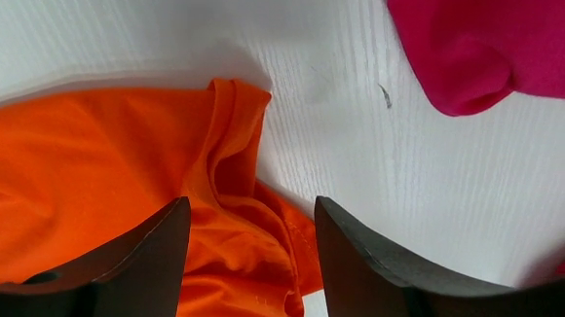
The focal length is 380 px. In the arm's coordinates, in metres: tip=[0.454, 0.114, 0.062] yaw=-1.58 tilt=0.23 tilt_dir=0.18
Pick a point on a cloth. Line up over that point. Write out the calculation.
Cloth: at (49, 177)
Where the gripper would land: (255, 148)
Error right in the image: about -0.113 m
Error up in the image: about -0.028 m
Image right, in the arm's axes = (cos(yaw), sin(yaw)) = (cos(-1.58), sin(-1.58)) = (-0.009, -1.000)
Image up, in the arm's axes = (-sin(yaw), cos(yaw)) = (1.000, -0.009)
Move = error right * image right + error up * image up = -0.113 * (-0.009, -1.000) + (-0.028) * (1.000, -0.009) = (-0.027, 0.113) m
Target = tip + move = (0.454, 0.114) + (-0.027, 0.113) = (0.427, 0.227) m
Distance to move = sqrt((-0.027)^2 + 0.113^2) = 0.116 m
Lined up before the move (within 0.02 m)? 0.116 >= 0.02, so no
